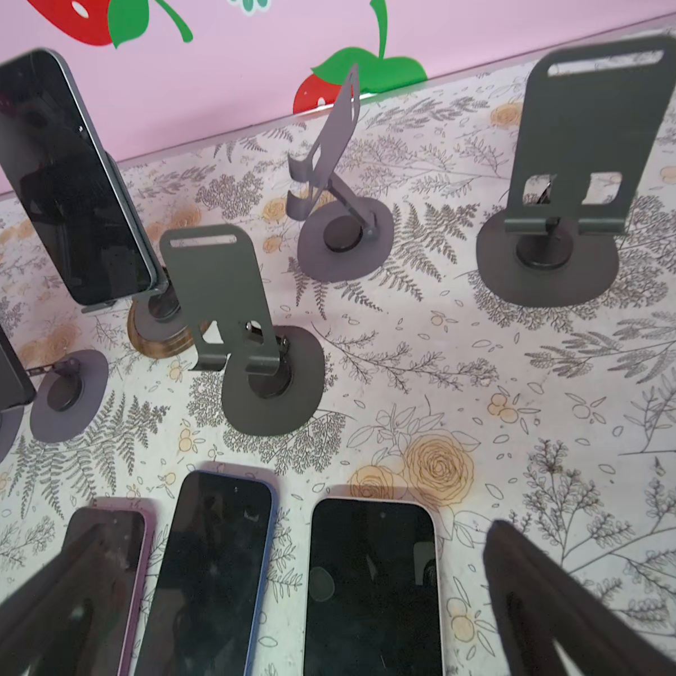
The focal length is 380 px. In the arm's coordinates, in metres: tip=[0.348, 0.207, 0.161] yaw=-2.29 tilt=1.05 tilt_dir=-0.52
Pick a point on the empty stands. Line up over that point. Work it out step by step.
Empty stands: pixel (584, 146)
Spot straight below the gripper: (379, 563)
Offset right in the picture ≈ 0.133 m
Offset up in the picture ≈ 0.163 m
Picture right, in the arm's axes = (cos(yaw), sin(yaw)) = (cos(-2.29), sin(-2.29)) = (-0.659, -0.752)
Picture up, in the arm's axes = (-sin(yaw), cos(yaw)) = (0.752, -0.659)
Move = offset right × picture right + offset up × picture up = 0.133 × (-0.659, -0.752) + 0.163 × (0.752, -0.659) = (0.035, -0.207) m
Goal = tip + move = (0.348, 0.207) + (0.035, -0.207) = (0.383, 0.000) m
Length of the move = √(0.035² + (-0.207)²) = 0.210 m
Lined up already (within 0.02 m)? 0.210 ≥ 0.02, so no
